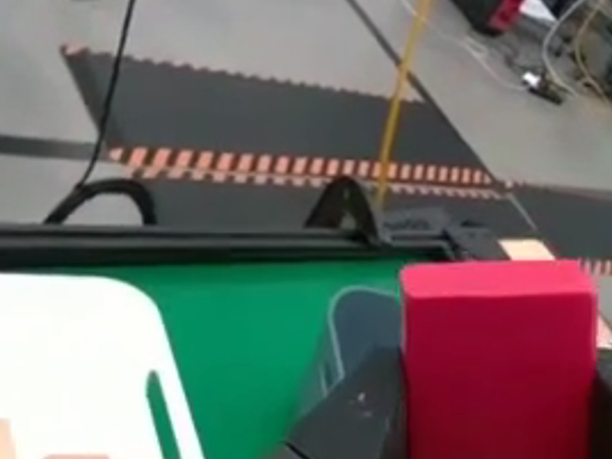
Q: Can you tell how far the point at <65, 313> is from the camera (cm)? Roughly is fine. Leave out the unit.
A: 35
Q: Please estimate how far the red wooden bar at <496, 419> lies from the point at <302, 67>. Report lengths in cm. Roughly is fine. Leave out the unit.
A: 268
Q: Say how far the point at <190, 147> is from the point at <419, 432>. Report lengths in cm. Roughly is fine. Leave out the unit.
A: 200
